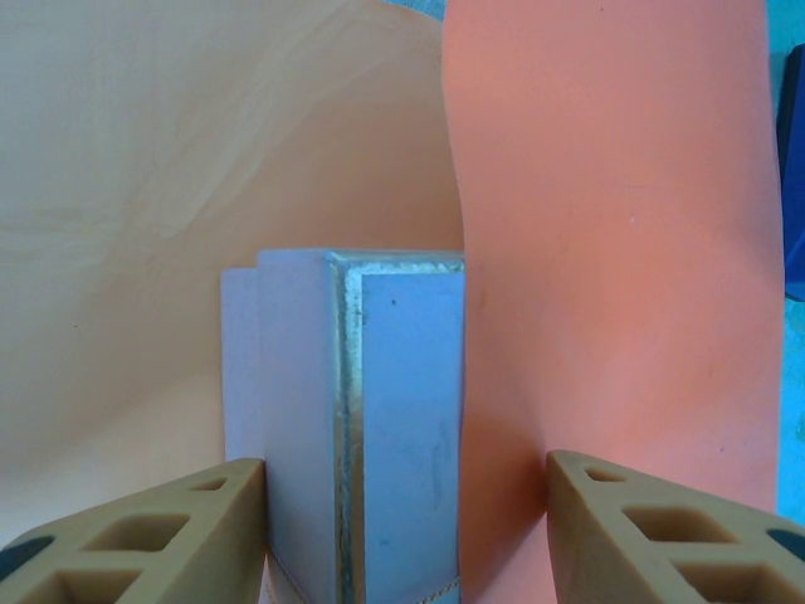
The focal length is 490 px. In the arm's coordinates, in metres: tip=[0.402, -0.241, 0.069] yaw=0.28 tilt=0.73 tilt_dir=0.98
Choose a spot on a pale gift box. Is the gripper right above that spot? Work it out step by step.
Pale gift box: pixel (376, 415)
Where the gripper would land: (401, 477)
Gap right in the picture ≈ -0.020 m
Gap up in the picture ≈ 0.019 m
Picture right, in the arm's axes = (cos(yaw), sin(yaw)) = (cos(0.28), sin(0.28)) = (0.961, 0.276)
Picture up, in the arm's axes = (-sin(yaw), cos(yaw)) = (-0.276, 0.961)
Move = gap right * picture right + gap up * picture up = -0.020 * (0.961, 0.276) + 0.019 * (-0.276, 0.961) = (-0.024, 0.013) m
Target = tip + move = (0.402, -0.241) + (-0.024, 0.013) = (0.378, -0.228) m
Length of the move = sqrt((-0.024)^2 + 0.013^2) = 0.027 m
Lined up (within 0.02 m)? 0.027 >= 0.02, so no
